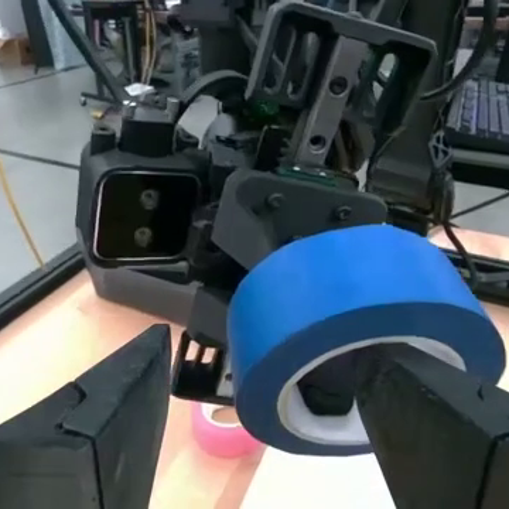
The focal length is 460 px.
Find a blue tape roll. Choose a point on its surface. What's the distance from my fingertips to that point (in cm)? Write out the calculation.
Where the fingertips would meet: at (258, 339), depth ≈ 11.0 cm
Blue tape roll: at (358, 287), depth ≈ 9.1 cm
Ahead = object depth - fingertip depth = 9.1 - 11.0 = -1.9 cm
Right of the fingertips ≈ 1.8 cm
Down from the fingertips ≈ -1.3 cm
Straight-line distance = √(ahead² + right² + down²) = √((-1.9)² + 1.8² + (-1.3)²) = 2.9 cm
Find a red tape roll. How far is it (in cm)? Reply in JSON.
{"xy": [226, 440], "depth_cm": 35.9}
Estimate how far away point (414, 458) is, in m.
0.077
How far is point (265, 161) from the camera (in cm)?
17.1
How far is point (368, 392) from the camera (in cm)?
9.4
